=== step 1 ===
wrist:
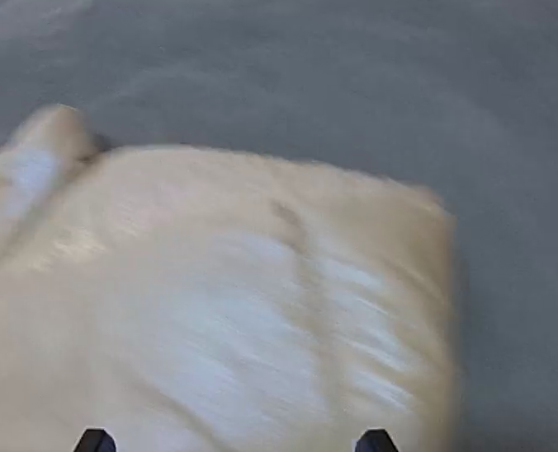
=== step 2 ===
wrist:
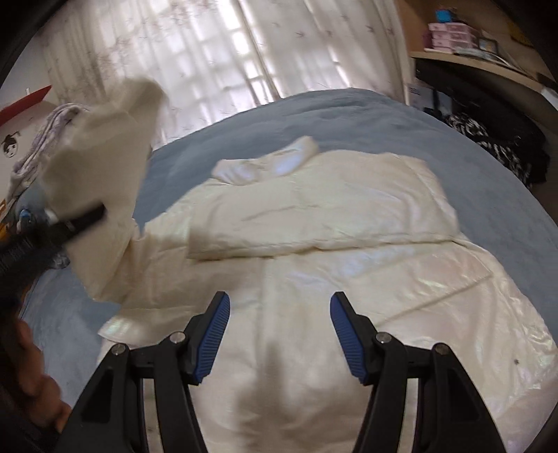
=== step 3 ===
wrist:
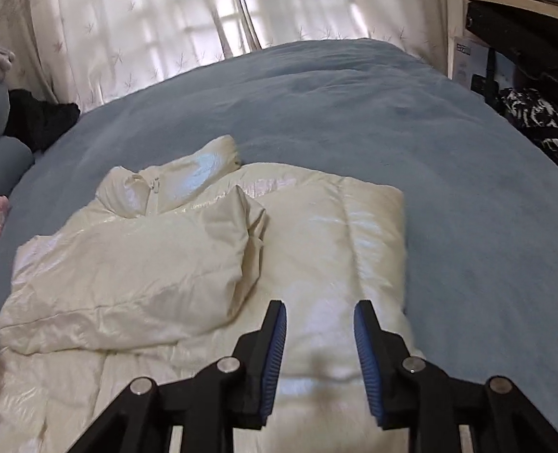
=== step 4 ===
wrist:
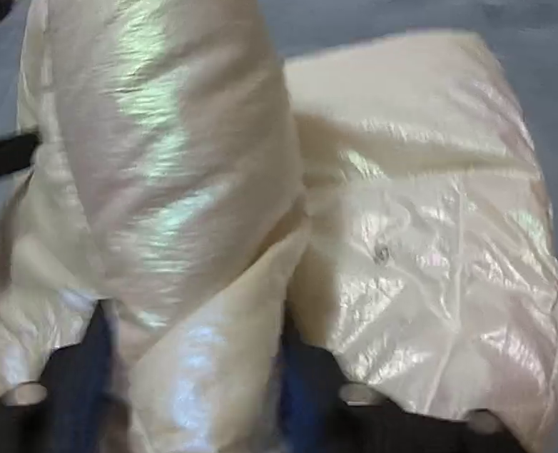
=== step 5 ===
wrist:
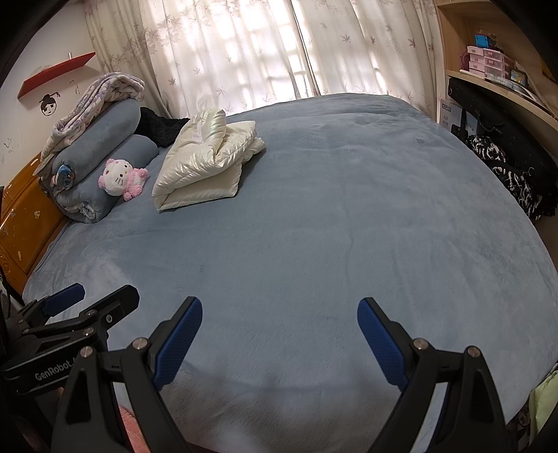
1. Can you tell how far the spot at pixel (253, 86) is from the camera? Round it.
The depth is 116 centimetres.
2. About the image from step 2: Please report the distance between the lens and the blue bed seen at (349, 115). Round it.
Roughly 63 centimetres.
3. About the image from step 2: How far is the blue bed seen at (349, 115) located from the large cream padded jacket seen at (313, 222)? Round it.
About 58 centimetres, straight-line.
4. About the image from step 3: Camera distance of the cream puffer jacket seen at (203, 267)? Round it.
22 centimetres or so.
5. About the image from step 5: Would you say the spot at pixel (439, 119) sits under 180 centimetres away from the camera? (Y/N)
Y.
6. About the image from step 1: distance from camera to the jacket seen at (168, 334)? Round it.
I'd estimate 20 centimetres.
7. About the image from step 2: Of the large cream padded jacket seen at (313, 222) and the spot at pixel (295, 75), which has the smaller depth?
It looks like the large cream padded jacket seen at (313, 222) is nearer.
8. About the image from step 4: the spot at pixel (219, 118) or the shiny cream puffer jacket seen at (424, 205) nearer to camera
The spot at pixel (219, 118), I think.
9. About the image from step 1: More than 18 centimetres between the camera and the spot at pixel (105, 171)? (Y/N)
Y.
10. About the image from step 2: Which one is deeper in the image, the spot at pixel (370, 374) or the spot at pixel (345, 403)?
The spot at pixel (345, 403), I'd say.
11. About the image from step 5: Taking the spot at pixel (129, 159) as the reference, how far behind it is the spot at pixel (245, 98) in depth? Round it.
38 centimetres more distance.
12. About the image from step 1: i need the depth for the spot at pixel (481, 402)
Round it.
20 centimetres.
